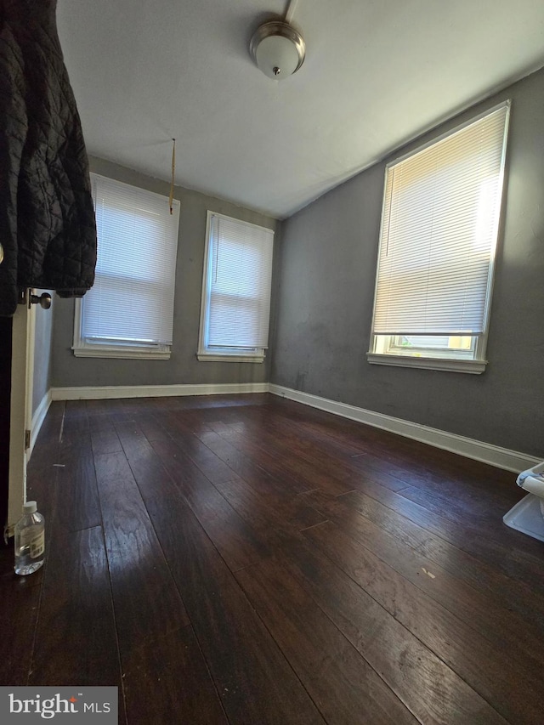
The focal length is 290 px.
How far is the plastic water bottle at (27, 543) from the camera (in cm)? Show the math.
Opposite edges: (30, 500), (29, 575)
Physical size: about 20.8 cm
Size in the image = sqrt((30 - 29)^2 + (575 - 500)^2) = 75 px
Distance = focal length * physical size / size in the image = 290 * 20.8 / 75 = 80.4 cm
